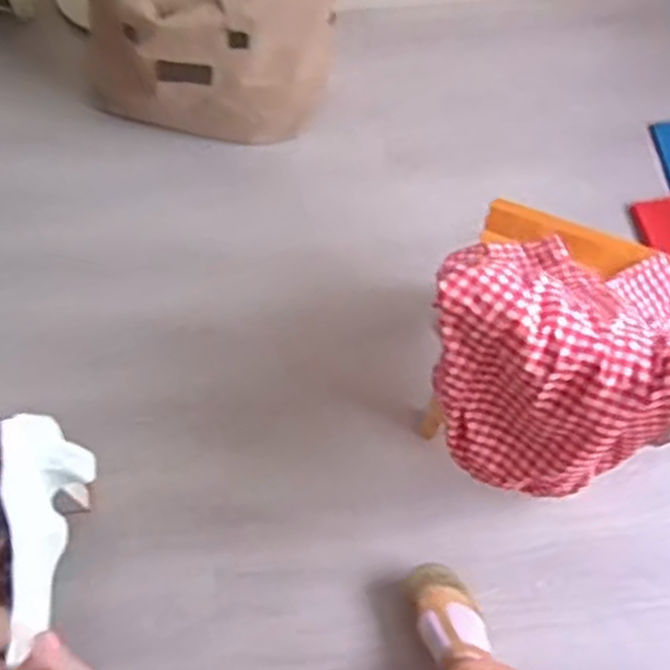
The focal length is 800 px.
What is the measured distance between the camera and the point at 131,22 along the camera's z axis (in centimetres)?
131.2

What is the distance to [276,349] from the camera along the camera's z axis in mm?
1587

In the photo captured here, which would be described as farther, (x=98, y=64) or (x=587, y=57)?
(x=587, y=57)

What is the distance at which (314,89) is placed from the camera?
5.095 ft

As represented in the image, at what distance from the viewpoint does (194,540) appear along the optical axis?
1.349 m

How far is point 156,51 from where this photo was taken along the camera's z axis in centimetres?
137.1

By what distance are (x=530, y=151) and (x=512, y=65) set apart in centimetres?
19.1

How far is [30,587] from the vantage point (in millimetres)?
1088

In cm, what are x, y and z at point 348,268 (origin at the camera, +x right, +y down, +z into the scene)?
(2.8, -13.9, 166.2)

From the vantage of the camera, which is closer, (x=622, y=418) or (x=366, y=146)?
(x=622, y=418)

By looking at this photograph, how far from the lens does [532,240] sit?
122.5 cm

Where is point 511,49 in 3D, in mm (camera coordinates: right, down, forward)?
(374, -605, 1665)

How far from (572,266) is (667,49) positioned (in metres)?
0.906

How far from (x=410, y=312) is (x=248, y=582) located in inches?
22.24

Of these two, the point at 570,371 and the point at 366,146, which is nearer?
the point at 570,371

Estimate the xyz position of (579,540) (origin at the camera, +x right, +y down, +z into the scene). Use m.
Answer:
(0.383, 0.320, 1.324)

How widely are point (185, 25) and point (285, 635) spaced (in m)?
1.020

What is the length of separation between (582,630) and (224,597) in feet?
1.810

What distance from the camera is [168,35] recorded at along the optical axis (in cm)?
134.7

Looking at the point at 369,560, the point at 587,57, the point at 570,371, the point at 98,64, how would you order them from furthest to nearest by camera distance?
the point at 587,57 → the point at 98,64 → the point at 369,560 → the point at 570,371

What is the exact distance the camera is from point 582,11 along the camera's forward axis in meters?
1.737

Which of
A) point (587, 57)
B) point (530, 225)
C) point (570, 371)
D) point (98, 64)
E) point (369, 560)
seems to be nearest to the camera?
point (570, 371)

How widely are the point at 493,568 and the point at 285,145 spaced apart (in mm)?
880
